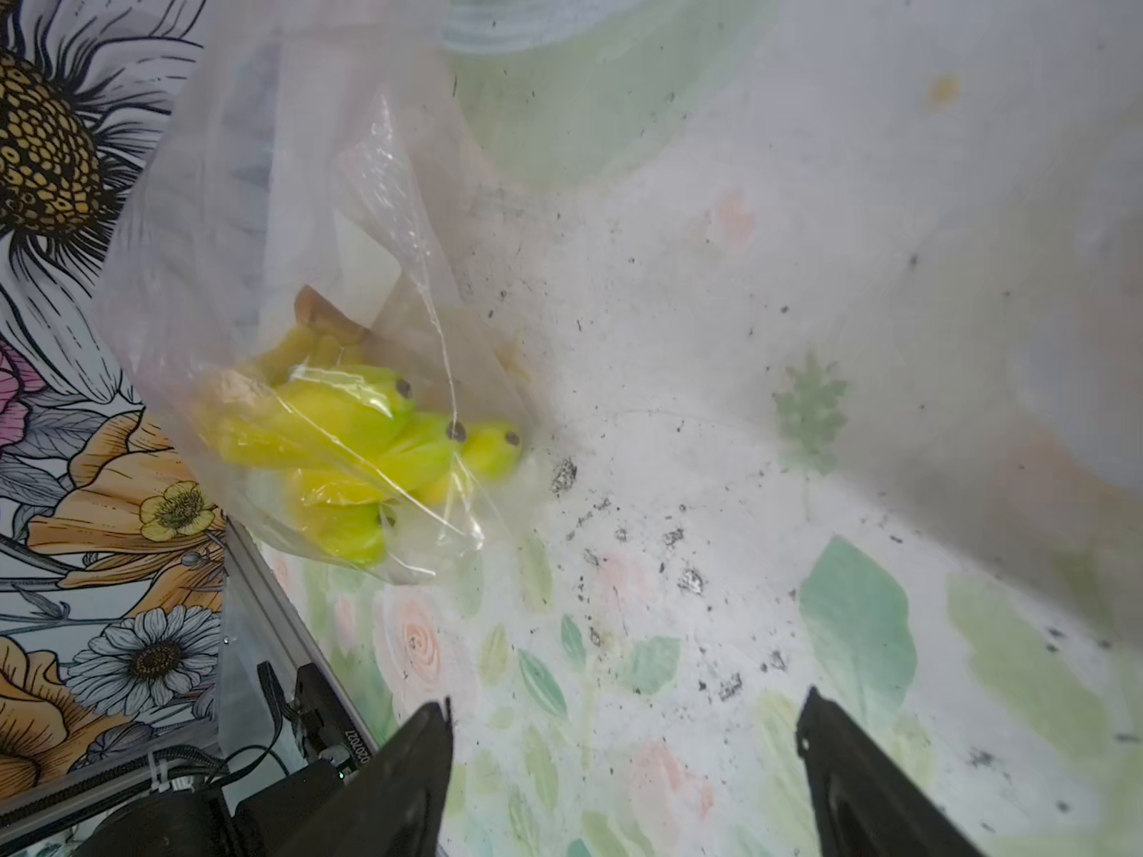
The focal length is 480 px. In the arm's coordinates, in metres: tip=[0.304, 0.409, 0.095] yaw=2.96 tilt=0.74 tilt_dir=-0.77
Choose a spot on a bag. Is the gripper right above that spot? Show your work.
Bag: pixel (309, 444)
Where the gripper would land: (776, 598)
Gap right in the image ~ -0.160 m
Gap up in the image ~ 0.043 m
Image right, in the arm's axes = (cos(yaw), sin(yaw)) = (cos(2.96), sin(2.96)) = (-0.984, 0.181)
Image up, in the arm's axes = (-sin(yaw), cos(yaw)) = (-0.181, -0.984)
Move = gap right * image right + gap up * image up = -0.160 * (-0.984, 0.181) + 0.043 * (-0.181, -0.984) = (0.150, -0.071) m
Goal = tip + move = (0.304, 0.409) + (0.150, -0.071) = (0.454, 0.338) m
Distance to move = sqrt(0.150**2 + (-0.071)**2) = 0.166 m
Lined up (within 0.02 m)? 0.166 >= 0.02, so no
